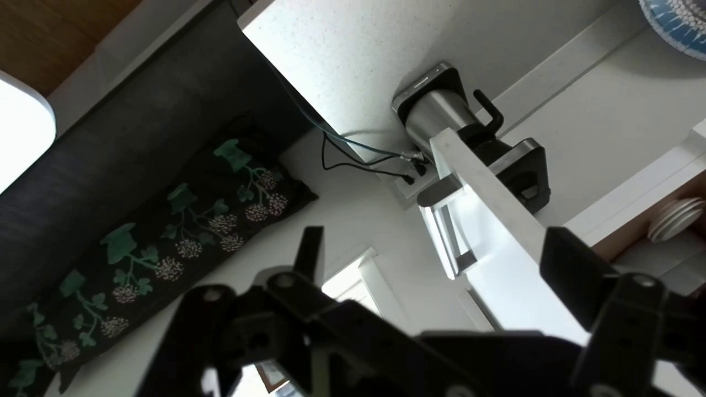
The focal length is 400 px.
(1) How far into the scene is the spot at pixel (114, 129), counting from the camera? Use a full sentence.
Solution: The spot at pixel (114, 129) has a depth from the camera of 1104 millimeters.
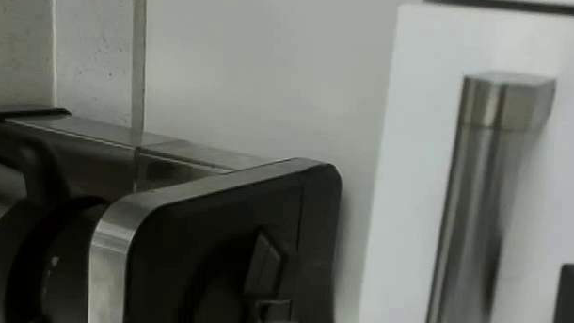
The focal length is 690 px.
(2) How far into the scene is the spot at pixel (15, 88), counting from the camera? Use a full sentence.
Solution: The spot at pixel (15, 88) has a depth from the camera of 721 millimeters.
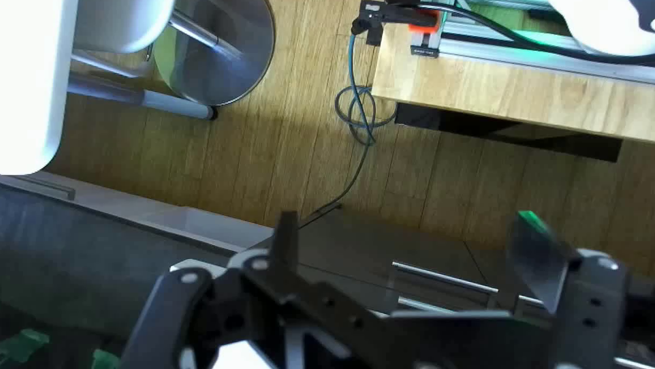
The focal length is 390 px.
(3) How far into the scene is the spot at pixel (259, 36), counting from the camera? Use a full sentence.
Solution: The spot at pixel (259, 36) has a depth from the camera of 1426 millimeters.
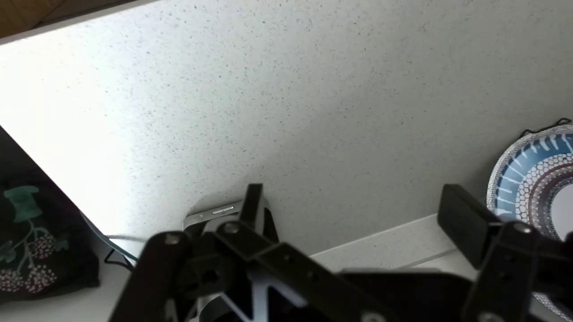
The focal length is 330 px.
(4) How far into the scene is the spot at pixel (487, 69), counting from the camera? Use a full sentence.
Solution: The spot at pixel (487, 69) has a depth from the camera of 594 millimeters.
